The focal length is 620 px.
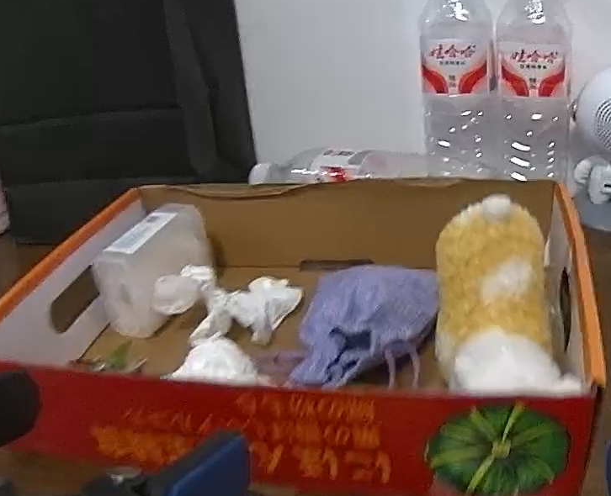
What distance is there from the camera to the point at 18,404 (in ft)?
0.528

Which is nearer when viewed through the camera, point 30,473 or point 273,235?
point 30,473

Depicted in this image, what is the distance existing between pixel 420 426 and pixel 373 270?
15.6cm

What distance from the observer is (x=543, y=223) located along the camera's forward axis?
41.6 centimetres

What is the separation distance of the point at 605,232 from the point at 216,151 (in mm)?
349

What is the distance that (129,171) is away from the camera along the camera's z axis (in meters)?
0.553

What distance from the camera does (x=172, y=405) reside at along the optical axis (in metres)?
0.269

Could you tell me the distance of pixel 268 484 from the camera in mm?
287

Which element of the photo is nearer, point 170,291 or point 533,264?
point 533,264

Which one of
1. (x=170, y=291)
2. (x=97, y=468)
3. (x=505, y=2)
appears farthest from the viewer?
(x=505, y=2)

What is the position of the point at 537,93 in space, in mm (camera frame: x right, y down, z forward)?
(180, -126, 465)

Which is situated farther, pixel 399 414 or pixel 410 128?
pixel 410 128

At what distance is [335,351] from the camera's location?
0.318m

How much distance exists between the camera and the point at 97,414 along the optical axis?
291 millimetres

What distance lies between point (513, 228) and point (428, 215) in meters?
0.156

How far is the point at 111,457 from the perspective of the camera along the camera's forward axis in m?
0.308

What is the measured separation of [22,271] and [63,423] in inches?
12.52

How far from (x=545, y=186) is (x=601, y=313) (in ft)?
0.312

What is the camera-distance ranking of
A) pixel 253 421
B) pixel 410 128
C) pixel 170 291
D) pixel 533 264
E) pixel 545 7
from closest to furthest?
pixel 253 421
pixel 533 264
pixel 170 291
pixel 545 7
pixel 410 128

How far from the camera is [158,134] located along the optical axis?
0.523 m

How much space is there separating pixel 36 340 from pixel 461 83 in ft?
1.219

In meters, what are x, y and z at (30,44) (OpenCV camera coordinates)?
(-0.269, -0.194, 0.537)

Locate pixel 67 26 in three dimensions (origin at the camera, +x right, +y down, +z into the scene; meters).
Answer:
(-0.222, -0.199, 0.515)
